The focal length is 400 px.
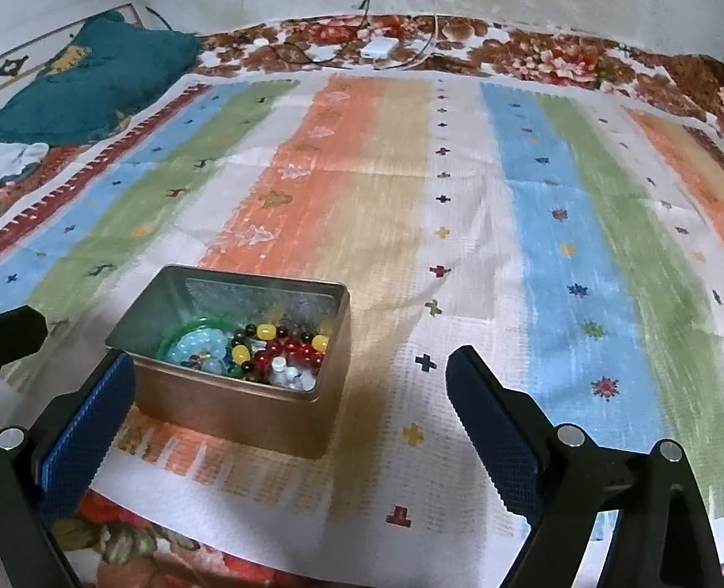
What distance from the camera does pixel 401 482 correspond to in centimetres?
21.7

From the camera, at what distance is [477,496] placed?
21.1cm

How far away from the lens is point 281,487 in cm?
22.1

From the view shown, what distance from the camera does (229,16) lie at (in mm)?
1021

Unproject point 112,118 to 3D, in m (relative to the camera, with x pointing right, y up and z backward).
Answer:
(-0.490, 0.345, -0.633)

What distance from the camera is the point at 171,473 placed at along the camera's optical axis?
22.2 centimetres

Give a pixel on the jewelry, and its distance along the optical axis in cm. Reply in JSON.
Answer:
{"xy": [260, 348], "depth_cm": 28.9}

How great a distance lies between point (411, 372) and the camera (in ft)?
0.89

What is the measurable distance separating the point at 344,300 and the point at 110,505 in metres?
0.21

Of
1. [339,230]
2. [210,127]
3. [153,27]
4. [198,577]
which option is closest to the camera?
[198,577]

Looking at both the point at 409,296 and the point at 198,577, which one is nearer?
the point at 198,577

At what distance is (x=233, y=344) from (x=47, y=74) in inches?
39.19

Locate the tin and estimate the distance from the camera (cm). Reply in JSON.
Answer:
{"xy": [234, 407], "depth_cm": 21.2}

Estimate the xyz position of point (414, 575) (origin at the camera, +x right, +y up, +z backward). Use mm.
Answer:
(34, -151, -176)

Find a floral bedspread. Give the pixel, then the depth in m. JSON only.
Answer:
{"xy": [495, 40], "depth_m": 0.853}

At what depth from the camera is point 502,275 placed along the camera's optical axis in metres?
0.35

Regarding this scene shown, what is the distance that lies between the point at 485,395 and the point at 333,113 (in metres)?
0.64

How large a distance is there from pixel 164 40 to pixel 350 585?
121.7cm

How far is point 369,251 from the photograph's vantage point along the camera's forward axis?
1.262 ft

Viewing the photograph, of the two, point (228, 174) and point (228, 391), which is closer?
point (228, 391)
